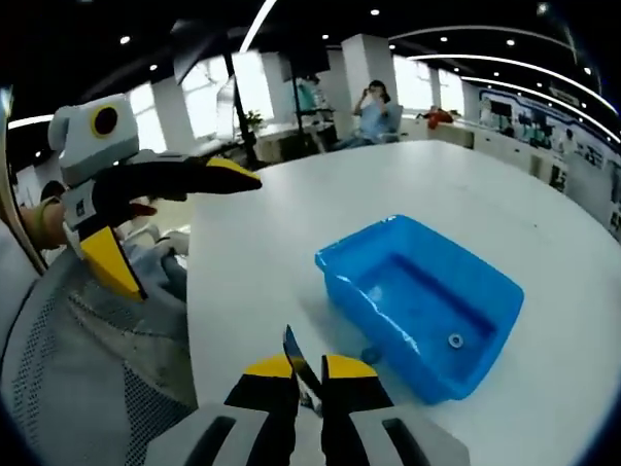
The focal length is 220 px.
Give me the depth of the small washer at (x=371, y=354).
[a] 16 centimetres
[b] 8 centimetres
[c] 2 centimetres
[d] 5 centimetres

a

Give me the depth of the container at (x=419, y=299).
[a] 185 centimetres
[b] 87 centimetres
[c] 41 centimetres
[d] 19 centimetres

d

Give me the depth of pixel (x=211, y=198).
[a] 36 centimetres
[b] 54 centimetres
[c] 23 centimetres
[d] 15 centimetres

b

